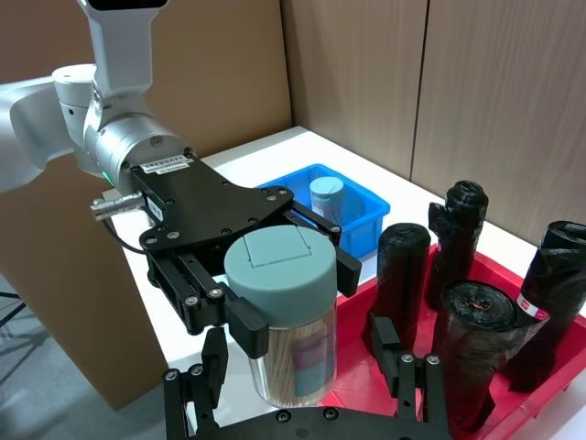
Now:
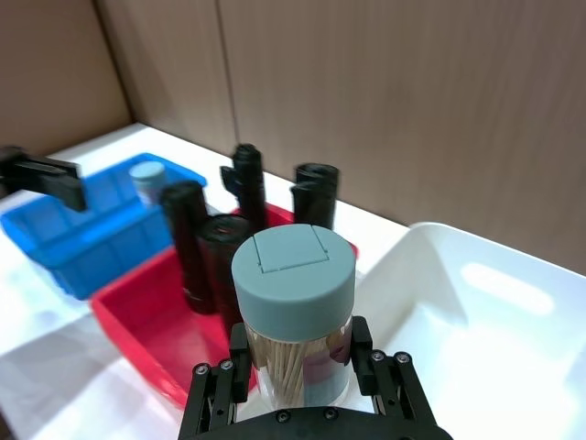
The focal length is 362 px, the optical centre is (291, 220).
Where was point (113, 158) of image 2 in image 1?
[276, 161]
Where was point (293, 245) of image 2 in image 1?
moved
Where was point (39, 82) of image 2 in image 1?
[223, 84]
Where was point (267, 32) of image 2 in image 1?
[490, 45]
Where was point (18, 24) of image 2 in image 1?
[217, 30]
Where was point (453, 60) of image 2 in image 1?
out of view
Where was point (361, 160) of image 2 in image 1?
out of view
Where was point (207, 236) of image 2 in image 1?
[456, 307]
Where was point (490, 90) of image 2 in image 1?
out of view
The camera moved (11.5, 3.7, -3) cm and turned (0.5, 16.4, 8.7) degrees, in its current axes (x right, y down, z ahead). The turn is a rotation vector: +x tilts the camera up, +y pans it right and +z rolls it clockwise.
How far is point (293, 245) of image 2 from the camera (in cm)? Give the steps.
Same point in image 1: it moved, so can't triangulate
Estimated depth ~ 13.7 cm
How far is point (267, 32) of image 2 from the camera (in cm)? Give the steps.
Same point in image 1: (490, 45)
Lens distortion: small
Without the rotation = (490, 45) rotated by (-0.5, -16.4, -8.7) degrees = (346, 47)
Shift in x = 346 - 267 = 79 px
Pixels from centre = 346 - 291 = 55 px
Depth = (focal length * move right - pixels from centre * move ahead) / shift = (362 * 11.5 - 55 * (-3)) / 79 = (4163 - (-165)) / 79 = 4328 / 79 = 54.8 cm
